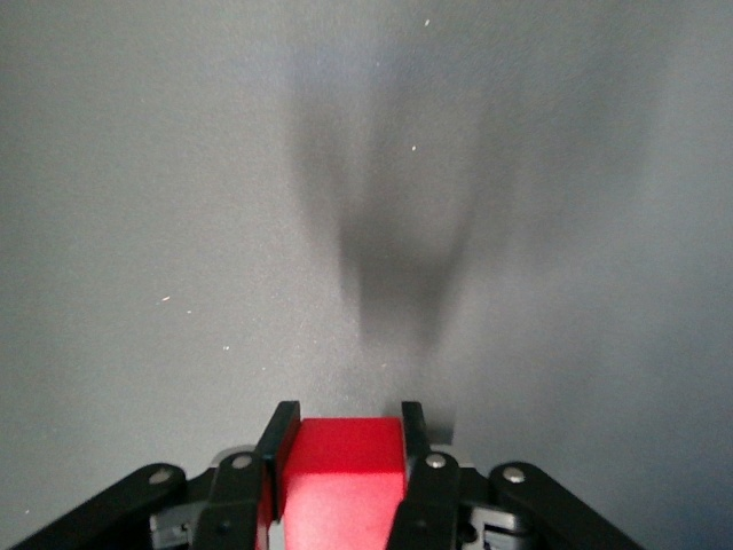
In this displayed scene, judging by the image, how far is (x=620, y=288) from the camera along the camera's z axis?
193 mm

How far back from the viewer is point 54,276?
0.687 feet

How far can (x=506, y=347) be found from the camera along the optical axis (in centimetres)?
20.7

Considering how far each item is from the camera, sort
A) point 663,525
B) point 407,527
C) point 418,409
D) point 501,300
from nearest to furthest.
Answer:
point 407,527 → point 418,409 → point 501,300 → point 663,525

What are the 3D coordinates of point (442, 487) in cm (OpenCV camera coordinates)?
(1.7, 5.0, 10.5)

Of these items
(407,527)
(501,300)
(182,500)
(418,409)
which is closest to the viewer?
(407,527)

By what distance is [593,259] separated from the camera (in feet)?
0.621

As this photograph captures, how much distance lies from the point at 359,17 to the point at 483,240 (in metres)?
0.100

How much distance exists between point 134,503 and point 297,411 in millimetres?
63

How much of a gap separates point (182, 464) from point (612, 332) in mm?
233

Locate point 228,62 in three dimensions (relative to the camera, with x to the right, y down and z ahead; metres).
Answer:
(-0.055, -0.084, 0.172)

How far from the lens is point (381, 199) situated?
18.7 cm

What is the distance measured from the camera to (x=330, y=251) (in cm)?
19.6

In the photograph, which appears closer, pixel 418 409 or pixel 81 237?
pixel 418 409

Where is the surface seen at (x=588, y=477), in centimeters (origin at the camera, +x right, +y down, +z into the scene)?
(11.4, 10.5, 22.9)

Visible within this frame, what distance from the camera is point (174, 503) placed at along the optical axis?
10.6 centimetres

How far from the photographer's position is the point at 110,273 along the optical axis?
0.207 meters

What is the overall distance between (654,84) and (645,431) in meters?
0.161

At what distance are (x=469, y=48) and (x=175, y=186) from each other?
0.132 metres

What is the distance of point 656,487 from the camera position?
8.99 inches

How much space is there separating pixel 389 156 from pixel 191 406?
162 mm

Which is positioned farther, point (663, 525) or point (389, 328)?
point (663, 525)

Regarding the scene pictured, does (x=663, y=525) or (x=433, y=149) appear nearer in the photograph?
(x=433, y=149)
